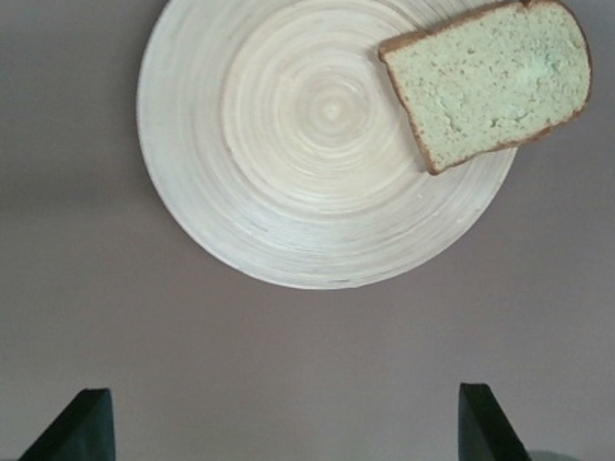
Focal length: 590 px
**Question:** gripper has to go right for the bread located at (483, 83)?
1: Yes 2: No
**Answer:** 1

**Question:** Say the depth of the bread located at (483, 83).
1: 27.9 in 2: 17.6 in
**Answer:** 2

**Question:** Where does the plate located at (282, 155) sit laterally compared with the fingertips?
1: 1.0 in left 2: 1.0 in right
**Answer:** 1

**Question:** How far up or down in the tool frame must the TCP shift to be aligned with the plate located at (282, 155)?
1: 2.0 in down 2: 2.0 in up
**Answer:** 2

